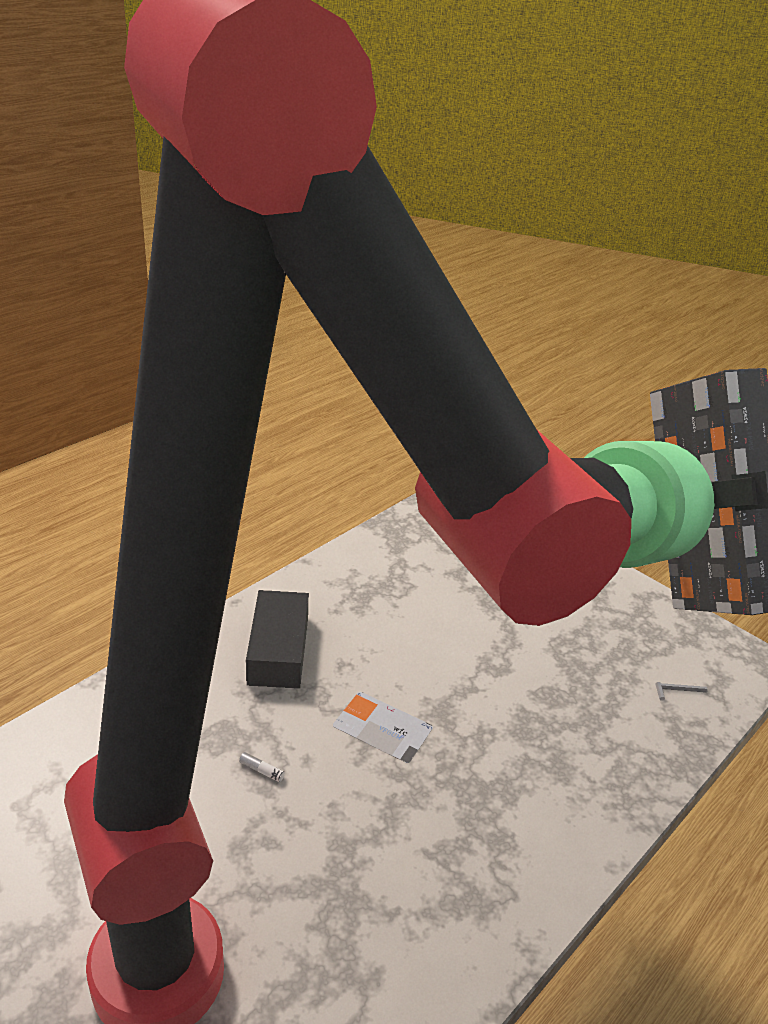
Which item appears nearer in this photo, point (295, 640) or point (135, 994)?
point (135, 994)

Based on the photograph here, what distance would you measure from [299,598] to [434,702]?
0.18 meters

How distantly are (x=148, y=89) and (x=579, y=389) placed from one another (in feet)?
9.19

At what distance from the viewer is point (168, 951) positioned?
2.077ft

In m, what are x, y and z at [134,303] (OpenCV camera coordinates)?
(-0.678, -0.567, 2.499)

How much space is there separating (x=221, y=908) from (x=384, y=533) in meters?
0.53

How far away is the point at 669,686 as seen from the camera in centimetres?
97.2

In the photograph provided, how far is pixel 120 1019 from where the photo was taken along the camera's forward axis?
2.104ft

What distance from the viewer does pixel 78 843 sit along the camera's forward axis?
0.57 m

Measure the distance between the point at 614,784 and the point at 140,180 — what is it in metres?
4.28

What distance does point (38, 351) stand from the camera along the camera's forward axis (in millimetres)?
2352

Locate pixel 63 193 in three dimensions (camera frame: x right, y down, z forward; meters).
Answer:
(-0.769, -0.764, 2.206)

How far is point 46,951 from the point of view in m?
0.71

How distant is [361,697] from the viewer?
3.067 ft

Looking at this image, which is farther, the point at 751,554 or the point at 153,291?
the point at 751,554

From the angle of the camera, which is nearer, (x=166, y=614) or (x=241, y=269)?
(x=241, y=269)

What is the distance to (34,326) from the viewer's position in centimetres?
231.1
